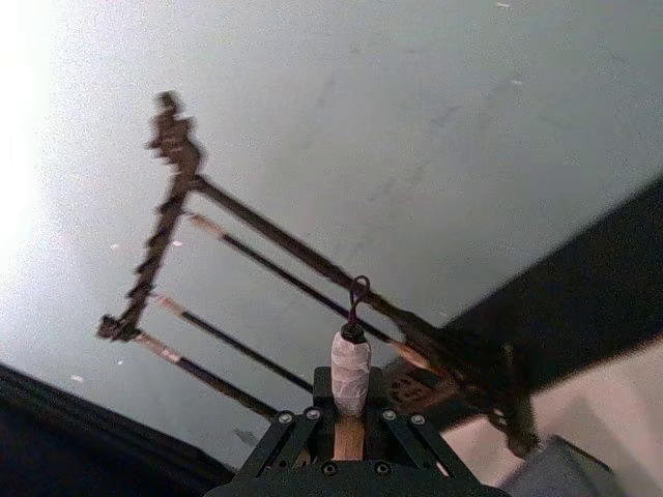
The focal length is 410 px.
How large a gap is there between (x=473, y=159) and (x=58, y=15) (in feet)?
1.435

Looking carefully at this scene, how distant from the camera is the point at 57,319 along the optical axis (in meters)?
0.793

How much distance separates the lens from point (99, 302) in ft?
2.370

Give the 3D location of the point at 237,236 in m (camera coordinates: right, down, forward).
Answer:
(-0.120, -0.016, 0.536)

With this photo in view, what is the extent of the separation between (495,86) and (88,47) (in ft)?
1.329

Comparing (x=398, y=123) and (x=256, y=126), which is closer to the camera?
(x=398, y=123)

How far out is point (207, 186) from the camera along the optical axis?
0.293 metres

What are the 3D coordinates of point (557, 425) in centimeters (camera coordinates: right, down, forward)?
(17.4, 13.4, 30.8)

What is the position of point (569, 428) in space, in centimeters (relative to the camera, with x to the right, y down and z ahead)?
(17.8, 13.3, 29.9)

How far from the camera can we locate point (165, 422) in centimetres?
98.6

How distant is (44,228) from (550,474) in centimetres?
71.1

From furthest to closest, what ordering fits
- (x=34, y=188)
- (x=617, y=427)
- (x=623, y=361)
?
(x=34, y=188), (x=623, y=361), (x=617, y=427)

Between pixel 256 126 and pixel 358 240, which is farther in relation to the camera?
pixel 358 240

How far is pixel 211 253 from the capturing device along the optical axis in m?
0.572

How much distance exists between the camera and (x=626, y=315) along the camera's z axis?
1.028ft

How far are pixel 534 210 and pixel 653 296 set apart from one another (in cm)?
13.8

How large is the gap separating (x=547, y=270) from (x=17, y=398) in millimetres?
1141

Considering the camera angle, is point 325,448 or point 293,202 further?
point 293,202

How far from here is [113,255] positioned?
62.8 centimetres

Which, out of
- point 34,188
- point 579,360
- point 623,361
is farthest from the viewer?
point 34,188

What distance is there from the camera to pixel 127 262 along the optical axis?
2.069 feet

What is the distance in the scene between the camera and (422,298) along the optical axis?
0.527 m

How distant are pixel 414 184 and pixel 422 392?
20.7 centimetres
